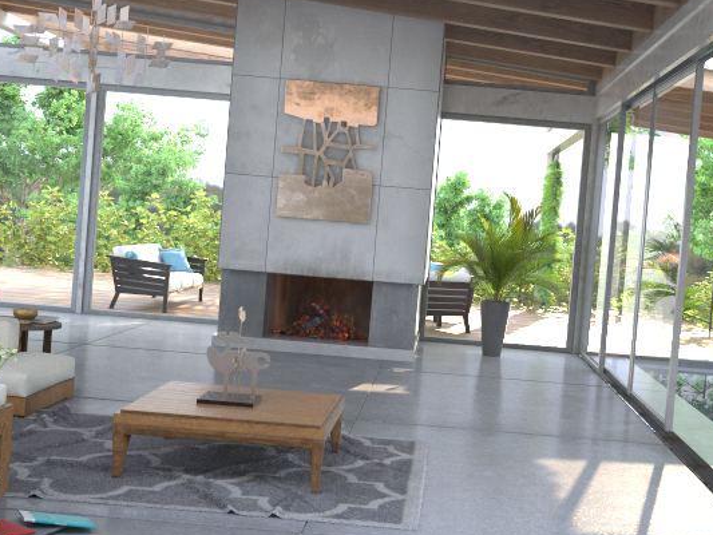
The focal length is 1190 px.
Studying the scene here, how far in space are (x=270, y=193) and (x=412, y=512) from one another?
21.3 feet

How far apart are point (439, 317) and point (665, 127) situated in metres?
4.82

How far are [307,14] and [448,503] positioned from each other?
6878mm

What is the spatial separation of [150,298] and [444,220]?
3.56 meters

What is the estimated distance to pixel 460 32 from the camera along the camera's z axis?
12046 millimetres

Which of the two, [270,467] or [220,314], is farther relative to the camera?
[220,314]

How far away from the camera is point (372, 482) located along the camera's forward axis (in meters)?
6.28

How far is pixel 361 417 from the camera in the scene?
830 cm

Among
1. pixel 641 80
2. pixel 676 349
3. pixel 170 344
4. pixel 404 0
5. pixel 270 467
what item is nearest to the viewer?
pixel 270 467

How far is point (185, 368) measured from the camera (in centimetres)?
1015

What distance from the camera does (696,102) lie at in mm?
8463

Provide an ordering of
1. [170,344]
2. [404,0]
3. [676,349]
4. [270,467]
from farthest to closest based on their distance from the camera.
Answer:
[170,344], [404,0], [676,349], [270,467]

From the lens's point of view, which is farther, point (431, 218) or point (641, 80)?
point (431, 218)

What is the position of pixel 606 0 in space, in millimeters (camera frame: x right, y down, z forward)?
(2073, -2215, 9701)

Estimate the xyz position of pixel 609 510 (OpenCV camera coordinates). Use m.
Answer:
(1.30, 1.25, 6.03)

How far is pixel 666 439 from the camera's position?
823 cm

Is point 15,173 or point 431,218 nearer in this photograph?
point 431,218

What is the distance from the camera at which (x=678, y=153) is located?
8.97 meters

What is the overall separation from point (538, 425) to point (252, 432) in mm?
3147

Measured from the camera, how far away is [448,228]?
13.8 meters

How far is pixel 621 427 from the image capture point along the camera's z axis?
8.66 meters

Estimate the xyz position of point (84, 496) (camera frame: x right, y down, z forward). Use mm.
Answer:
(-1246, 1057, 5594)

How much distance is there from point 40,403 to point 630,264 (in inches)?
222
